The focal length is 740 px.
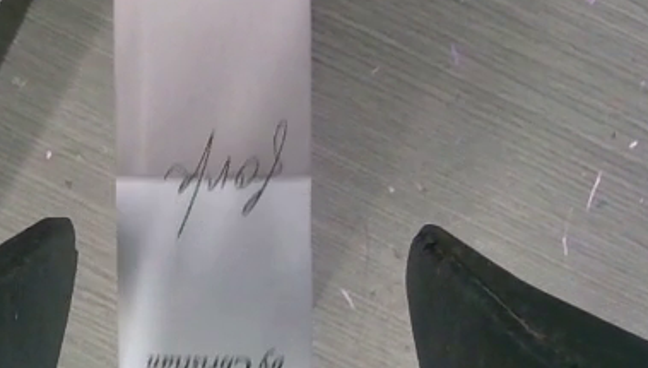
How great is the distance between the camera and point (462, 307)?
114mm

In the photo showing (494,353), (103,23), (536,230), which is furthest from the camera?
(536,230)

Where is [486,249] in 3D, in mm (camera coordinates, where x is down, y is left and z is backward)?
(27, -69, -326)

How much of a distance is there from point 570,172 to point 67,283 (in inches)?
9.38

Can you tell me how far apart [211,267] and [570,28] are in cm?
22.8

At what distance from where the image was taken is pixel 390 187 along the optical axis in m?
0.32

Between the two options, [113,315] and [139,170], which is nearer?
[139,170]

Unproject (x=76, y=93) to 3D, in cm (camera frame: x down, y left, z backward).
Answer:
(-3.9, 10.7, -30.9)

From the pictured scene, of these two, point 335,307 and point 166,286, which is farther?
point 335,307

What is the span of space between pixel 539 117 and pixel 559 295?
7.7 centimetres

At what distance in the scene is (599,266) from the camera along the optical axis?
0.33 metres

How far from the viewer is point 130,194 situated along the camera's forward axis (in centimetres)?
14.1

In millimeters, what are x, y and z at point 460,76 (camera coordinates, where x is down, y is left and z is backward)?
(-46, -57, -317)

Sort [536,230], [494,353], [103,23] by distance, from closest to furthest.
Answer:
[494,353]
[103,23]
[536,230]

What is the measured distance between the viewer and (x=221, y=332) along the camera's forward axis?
146mm

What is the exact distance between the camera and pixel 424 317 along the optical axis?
0.14 meters

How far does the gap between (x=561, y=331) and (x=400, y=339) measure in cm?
24.0

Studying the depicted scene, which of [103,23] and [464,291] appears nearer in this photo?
[464,291]

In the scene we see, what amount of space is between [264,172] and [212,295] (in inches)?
1.04

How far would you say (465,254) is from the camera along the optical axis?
126mm

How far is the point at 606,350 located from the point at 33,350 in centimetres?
8.8

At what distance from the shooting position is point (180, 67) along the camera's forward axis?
139 mm

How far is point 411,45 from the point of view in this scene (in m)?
0.32
